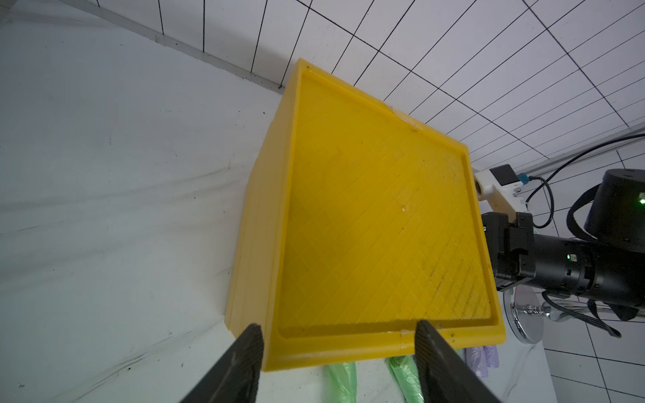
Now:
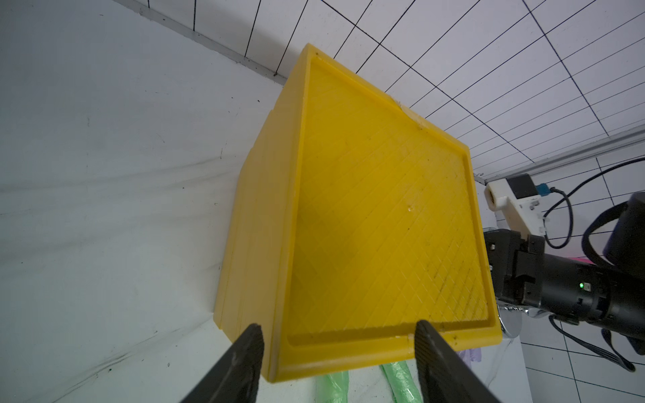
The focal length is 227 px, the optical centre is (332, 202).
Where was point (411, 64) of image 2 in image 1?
[411, 68]
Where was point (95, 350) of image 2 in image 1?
[116, 350]
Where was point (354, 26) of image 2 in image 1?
[352, 36]
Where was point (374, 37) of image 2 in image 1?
[372, 45]
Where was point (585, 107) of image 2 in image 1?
[599, 98]
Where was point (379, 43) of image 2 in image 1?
[378, 50]
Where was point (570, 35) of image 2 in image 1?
[574, 27]
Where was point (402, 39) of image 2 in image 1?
[401, 44]
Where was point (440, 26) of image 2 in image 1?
[438, 29]
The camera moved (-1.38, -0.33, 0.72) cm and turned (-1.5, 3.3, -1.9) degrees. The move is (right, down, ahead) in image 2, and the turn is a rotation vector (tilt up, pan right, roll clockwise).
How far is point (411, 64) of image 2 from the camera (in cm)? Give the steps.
In image 1: (411, 68)
Lens distortion: small, but non-square pixels can throw off triangulation
Depth by eye ~ 42.3 cm
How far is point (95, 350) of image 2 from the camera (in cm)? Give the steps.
In image 1: (116, 350)
Lens distortion: small, but non-square pixels can throw off triangulation
Depth by eye ~ 21.3 cm
